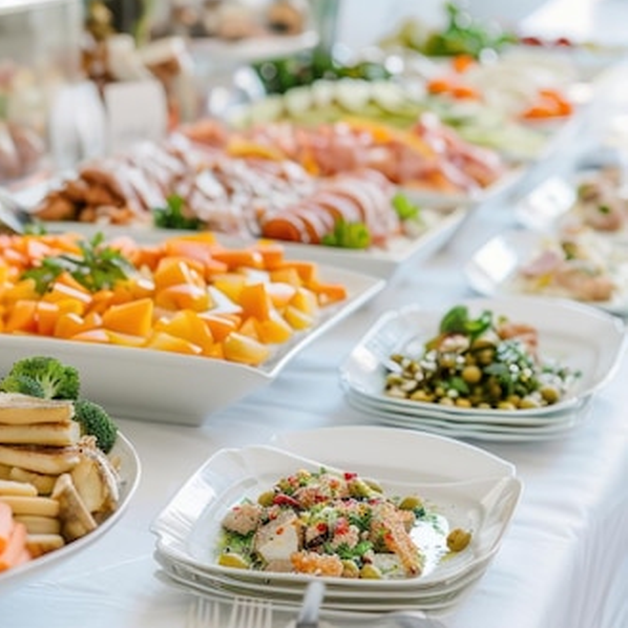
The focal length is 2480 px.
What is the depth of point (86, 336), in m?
1.665
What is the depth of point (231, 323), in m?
1.682
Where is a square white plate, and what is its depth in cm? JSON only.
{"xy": [273, 464], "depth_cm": 152.2}
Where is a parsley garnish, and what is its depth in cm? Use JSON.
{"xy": [83, 268], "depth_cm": 179.3}
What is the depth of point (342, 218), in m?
2.063
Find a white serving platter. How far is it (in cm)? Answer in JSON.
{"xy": [126, 365], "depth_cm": 163.2}
